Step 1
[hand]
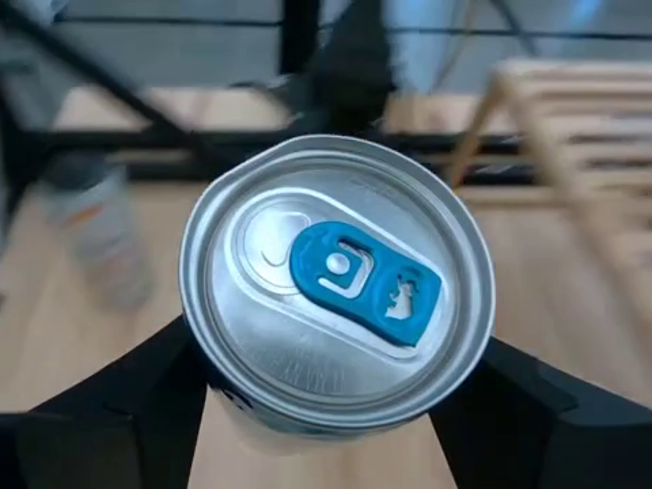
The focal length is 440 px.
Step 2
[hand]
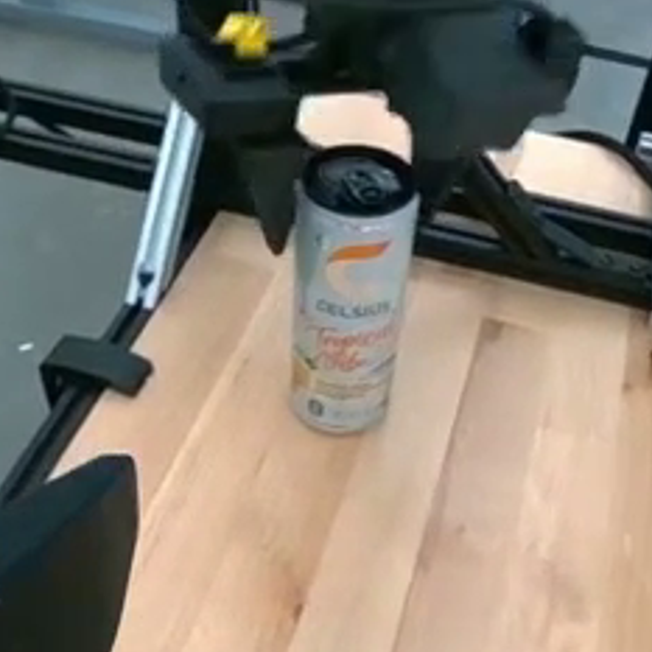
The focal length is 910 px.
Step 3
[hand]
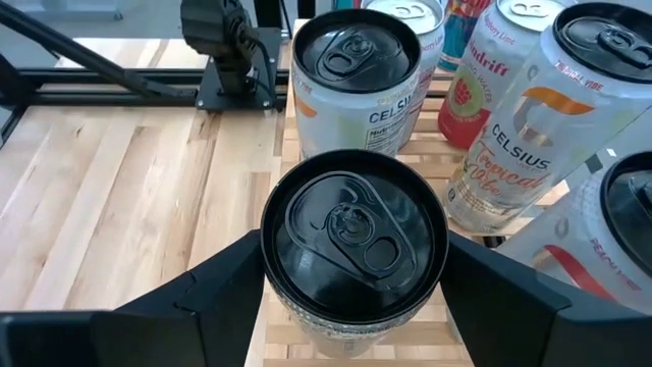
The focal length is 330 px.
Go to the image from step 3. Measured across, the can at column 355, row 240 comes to 5 centimeters.
